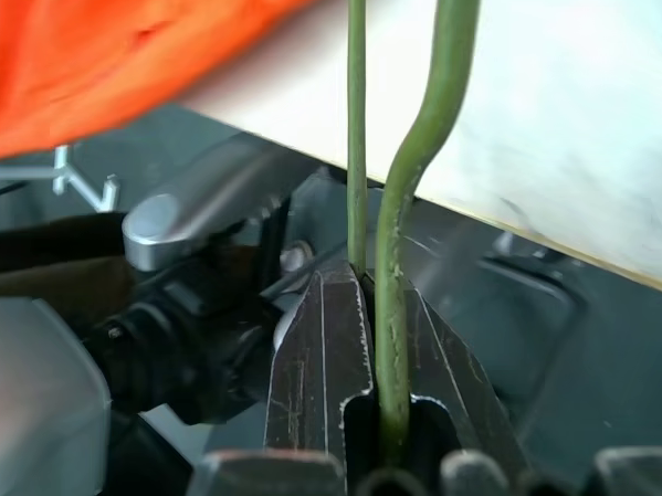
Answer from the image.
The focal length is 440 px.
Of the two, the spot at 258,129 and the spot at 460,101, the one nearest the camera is the spot at 460,101.
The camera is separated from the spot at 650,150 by 12.1 centimeters.
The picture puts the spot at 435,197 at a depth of 15.5 centimeters.
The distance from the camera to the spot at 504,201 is 14.2 centimeters.
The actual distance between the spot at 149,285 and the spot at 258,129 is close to 24.5 centimeters.
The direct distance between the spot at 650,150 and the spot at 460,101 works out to 9.6 centimeters.
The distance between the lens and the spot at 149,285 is 37.9 centimeters.
